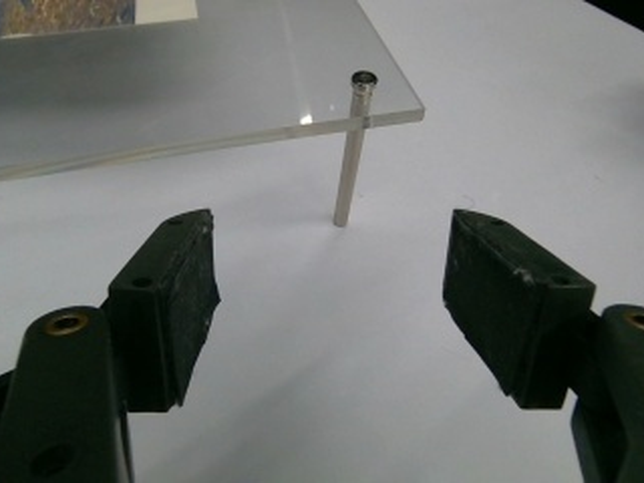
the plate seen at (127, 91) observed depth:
12.5 cm.
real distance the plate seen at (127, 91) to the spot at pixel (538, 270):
11.7 cm.
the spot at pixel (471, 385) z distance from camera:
15.3 cm.
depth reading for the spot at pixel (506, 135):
26.2 cm.
